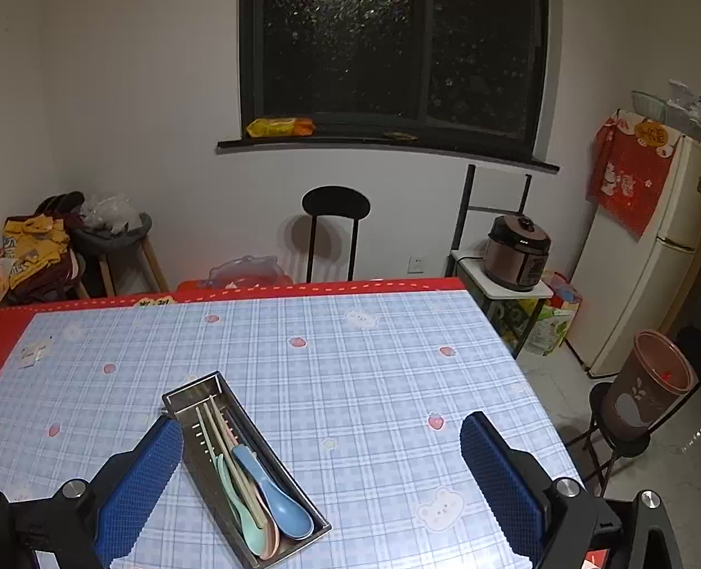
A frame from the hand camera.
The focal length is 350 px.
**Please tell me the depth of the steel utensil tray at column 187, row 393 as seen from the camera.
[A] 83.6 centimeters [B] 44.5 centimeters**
[B] 44.5 centimeters

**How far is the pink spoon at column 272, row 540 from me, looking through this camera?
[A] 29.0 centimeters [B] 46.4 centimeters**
[A] 29.0 centimeters

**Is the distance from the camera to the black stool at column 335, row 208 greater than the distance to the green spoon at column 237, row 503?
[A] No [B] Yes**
[B] Yes

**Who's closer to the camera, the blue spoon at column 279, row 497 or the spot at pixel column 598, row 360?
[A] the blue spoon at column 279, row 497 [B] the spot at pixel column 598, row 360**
[A] the blue spoon at column 279, row 497

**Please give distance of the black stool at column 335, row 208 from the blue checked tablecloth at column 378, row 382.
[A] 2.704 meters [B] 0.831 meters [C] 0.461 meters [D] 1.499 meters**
[B] 0.831 meters

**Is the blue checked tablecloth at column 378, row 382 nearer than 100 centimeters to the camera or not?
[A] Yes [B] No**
[A] Yes

